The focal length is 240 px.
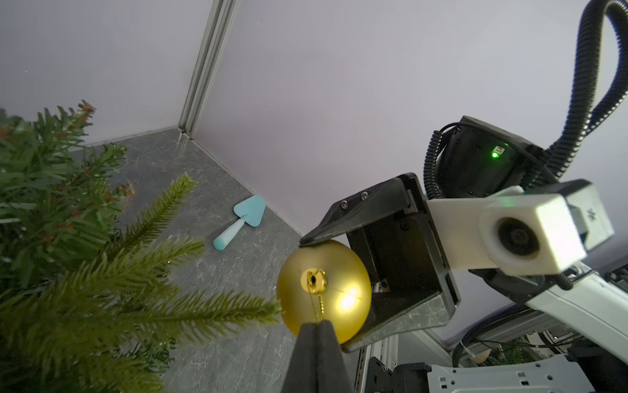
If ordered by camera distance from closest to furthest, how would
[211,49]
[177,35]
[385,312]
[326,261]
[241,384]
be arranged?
1. [326,261]
2. [385,312]
3. [241,384]
4. [177,35]
5. [211,49]

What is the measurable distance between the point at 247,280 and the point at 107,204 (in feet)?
1.306

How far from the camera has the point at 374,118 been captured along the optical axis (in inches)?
21.68

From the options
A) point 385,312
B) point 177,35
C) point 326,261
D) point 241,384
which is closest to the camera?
point 326,261

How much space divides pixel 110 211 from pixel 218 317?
79mm

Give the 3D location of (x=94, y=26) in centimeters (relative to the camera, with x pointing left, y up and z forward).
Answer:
(35.9, 26.0, 38.8)

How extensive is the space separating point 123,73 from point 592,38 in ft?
2.142

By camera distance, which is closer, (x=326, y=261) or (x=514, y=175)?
(x=326, y=261)

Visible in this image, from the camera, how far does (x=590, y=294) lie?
0.747ft

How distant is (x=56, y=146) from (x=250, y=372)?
392 mm

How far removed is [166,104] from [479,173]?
696mm

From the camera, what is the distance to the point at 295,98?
0.589 meters

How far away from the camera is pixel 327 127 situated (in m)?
0.588

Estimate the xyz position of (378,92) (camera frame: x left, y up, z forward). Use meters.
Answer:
(-0.140, 0.214, 0.531)

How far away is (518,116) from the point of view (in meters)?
0.479

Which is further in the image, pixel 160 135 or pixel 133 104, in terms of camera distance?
pixel 160 135

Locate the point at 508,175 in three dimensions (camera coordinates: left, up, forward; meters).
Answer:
(-0.151, 0.015, 0.189)

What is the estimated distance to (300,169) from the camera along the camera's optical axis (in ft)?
2.122

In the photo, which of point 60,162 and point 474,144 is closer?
point 60,162

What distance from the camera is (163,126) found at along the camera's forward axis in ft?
2.159

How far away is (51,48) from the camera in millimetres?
361

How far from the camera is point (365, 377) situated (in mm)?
494
